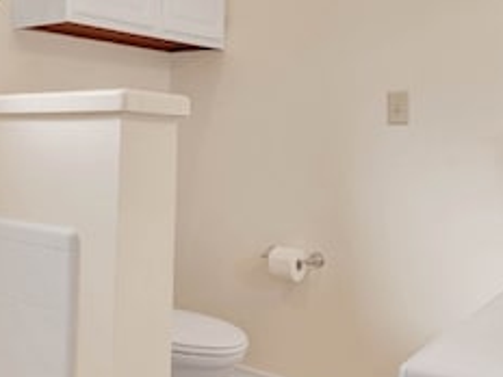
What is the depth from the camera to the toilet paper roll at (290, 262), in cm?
239.5
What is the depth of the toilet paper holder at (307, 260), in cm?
242.0
